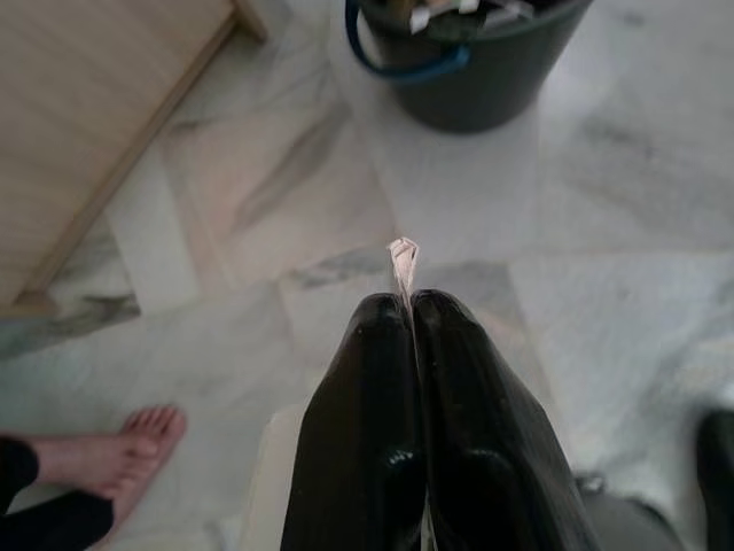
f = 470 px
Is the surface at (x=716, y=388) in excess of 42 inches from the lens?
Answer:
No
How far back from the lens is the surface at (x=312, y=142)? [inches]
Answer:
29 inches
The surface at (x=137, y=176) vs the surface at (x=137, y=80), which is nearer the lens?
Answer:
The surface at (x=137, y=80)
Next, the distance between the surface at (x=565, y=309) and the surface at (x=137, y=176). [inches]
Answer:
28 inches
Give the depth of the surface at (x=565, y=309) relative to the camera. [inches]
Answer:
25 inches
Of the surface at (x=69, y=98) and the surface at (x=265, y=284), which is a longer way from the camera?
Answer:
The surface at (x=265, y=284)
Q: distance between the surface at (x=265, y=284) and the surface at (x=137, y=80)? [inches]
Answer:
13 inches
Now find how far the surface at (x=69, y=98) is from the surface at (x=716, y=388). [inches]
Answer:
34 inches
